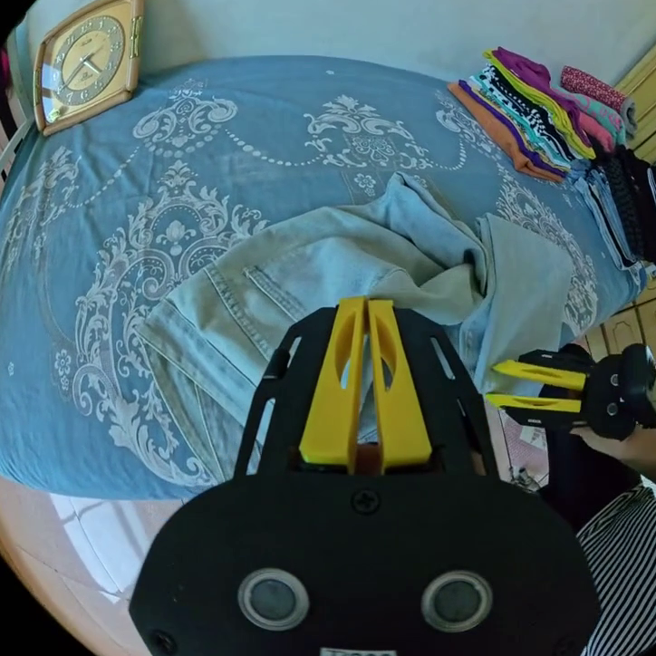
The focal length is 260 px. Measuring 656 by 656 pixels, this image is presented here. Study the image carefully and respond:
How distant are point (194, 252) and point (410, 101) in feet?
2.111

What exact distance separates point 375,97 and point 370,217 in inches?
16.58

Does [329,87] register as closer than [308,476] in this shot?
No

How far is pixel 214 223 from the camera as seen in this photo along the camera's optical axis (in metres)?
0.325

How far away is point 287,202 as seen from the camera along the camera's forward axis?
1.142ft

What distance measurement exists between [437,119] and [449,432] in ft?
2.440

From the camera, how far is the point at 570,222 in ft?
1.584

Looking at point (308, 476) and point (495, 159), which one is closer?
point (308, 476)

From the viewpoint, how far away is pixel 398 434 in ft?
0.218

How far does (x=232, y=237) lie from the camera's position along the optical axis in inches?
12.77

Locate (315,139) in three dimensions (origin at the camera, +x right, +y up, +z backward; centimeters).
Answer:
(-3.4, 34.3, -39.0)

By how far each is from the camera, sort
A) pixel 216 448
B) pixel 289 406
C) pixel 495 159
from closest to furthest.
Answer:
pixel 289 406
pixel 216 448
pixel 495 159

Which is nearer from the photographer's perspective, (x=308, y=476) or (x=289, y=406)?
(x=308, y=476)

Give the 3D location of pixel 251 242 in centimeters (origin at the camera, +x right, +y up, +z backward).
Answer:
(-10.1, 10.8, -31.1)

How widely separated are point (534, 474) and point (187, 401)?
1.380 m

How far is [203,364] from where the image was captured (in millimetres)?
278

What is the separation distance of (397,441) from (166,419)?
0.293m

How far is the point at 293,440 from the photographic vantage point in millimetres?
68

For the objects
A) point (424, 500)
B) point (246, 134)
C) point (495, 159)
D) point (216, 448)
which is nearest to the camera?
point (424, 500)

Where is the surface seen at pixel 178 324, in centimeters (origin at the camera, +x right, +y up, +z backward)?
(-18.4, 0.1, -28.6)

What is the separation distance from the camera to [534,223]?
1.441ft

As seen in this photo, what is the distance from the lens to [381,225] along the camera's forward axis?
342 millimetres

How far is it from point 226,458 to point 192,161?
0.442 meters
